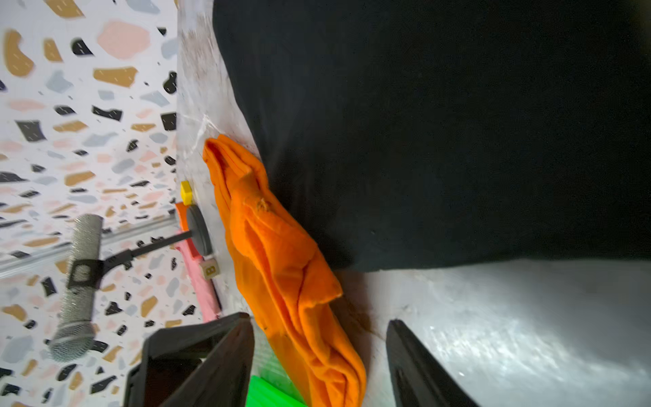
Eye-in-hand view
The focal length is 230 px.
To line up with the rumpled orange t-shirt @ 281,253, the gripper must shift left.
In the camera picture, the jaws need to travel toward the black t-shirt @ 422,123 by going up.
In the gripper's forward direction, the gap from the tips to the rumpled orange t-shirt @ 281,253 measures 3 centimeters.
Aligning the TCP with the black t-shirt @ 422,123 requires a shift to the right.
